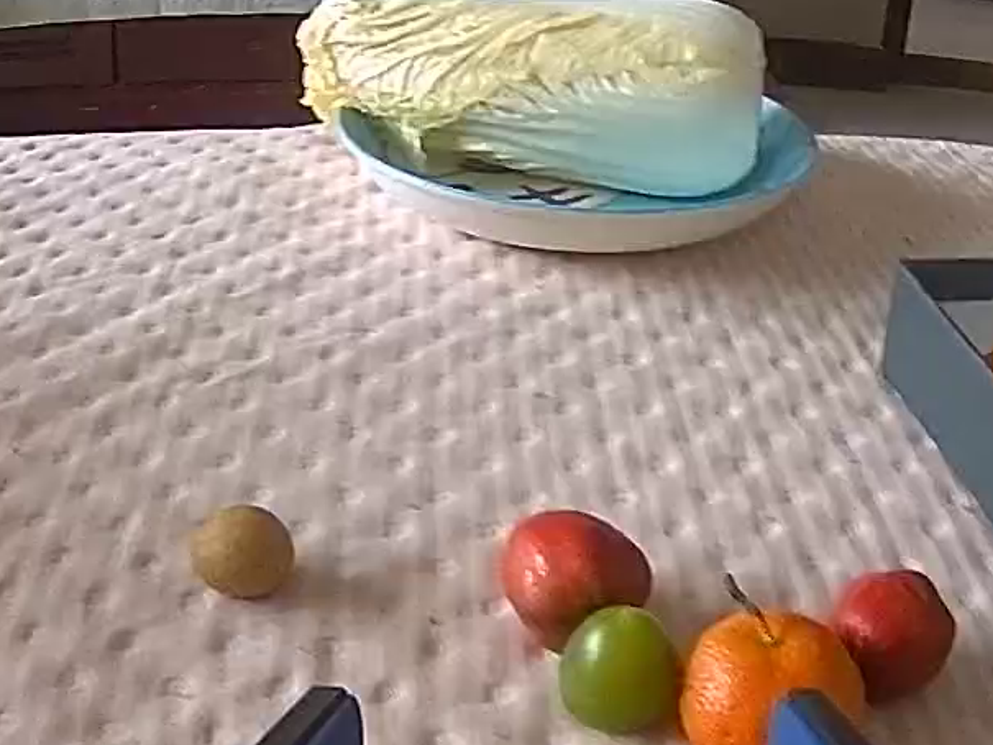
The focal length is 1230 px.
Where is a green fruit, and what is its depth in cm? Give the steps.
Pixel: (621, 671)
Opposite edges: (619, 607), (619, 734)
Apparent size = 734 − 607 = 127 px
True size ≈ 2.8 cm
Depth = focal length × true size ÷ apparent size = 1230 × 2.8 ÷ 127 = 27.1 cm
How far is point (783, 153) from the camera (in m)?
0.511
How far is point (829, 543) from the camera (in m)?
0.333
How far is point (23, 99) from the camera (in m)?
1.730
